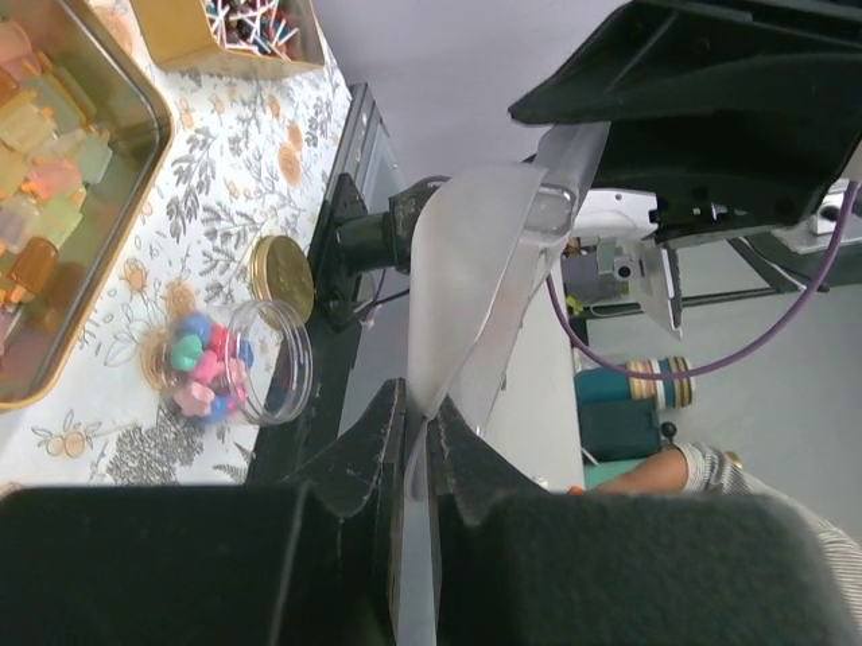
jaw tip to the light wooden box at (175, 26) distance: 33 cm
the round gold lid at (279, 263) L/R: left
distance camera to the round gold lid at (279, 263): 46 cm
